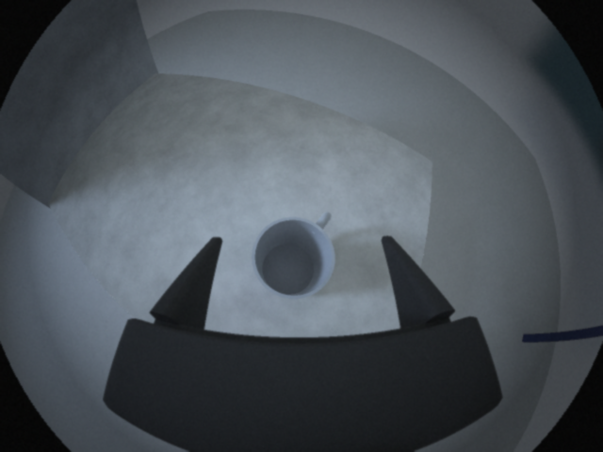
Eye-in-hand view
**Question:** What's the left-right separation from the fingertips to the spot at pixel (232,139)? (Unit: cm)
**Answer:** Should be 12.9 cm left.

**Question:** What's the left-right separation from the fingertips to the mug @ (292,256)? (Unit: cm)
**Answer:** Should be 1.2 cm left.

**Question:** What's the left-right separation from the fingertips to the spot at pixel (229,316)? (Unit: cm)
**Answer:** Should be 9.8 cm left.

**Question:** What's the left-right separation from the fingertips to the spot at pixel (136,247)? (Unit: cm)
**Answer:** Should be 27.2 cm left.

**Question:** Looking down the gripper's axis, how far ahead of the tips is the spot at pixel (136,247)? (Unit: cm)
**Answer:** Approx. 9.0 cm.

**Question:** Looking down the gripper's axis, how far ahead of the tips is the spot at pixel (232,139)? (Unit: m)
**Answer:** That'd be 0.280 m.

